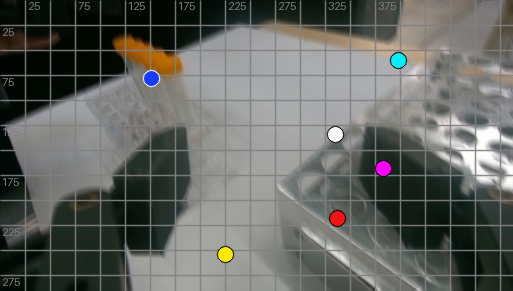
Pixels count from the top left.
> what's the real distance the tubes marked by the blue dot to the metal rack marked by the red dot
About 20 centimeters
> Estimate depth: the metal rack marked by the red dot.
About 14 centimeters
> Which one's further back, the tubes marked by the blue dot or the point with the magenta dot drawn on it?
The tubes marked by the blue dot
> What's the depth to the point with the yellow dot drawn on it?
About 21 centimeters
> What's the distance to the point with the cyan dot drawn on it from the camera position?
About 41 centimeters
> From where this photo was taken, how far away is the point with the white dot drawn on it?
About 30 centimeters
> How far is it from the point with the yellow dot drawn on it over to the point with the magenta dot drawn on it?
About 17 centimeters
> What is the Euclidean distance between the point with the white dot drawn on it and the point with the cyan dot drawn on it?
About 21 centimeters
